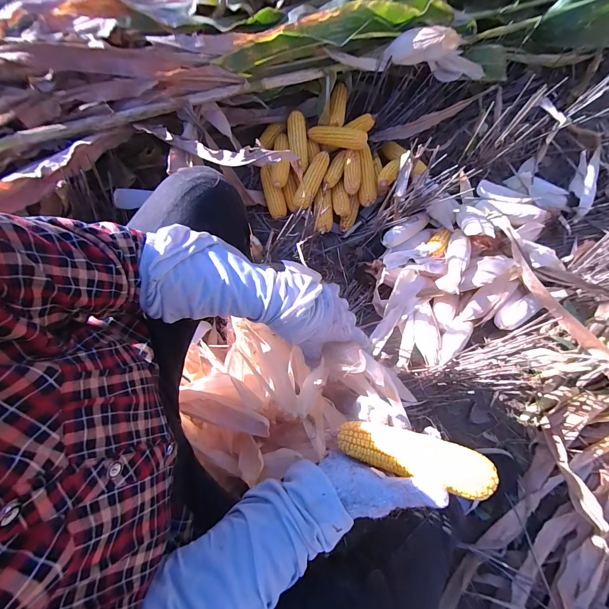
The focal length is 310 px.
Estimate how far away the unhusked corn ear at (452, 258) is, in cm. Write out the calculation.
Edges: (462, 232), (443, 292)
True size ≈ 16.7 cm
Apparent size = sqrt((462 - 443)^2 + (292 - 232)^2) = 63 px
Distance = focal length * true size / apparent size = 310 * 16.7 / 63 = 82.2 cm
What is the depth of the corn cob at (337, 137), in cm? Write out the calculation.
Edges: (307, 133), (367, 140)
True size ≈ 16.6 cm
Apparent size = sqrt((367 - 307)^2 + (140 - 133)^2) = 60 px
Distance = focal length * true size / apparent size = 310 * 16.6 / 60 = 85.8 cm
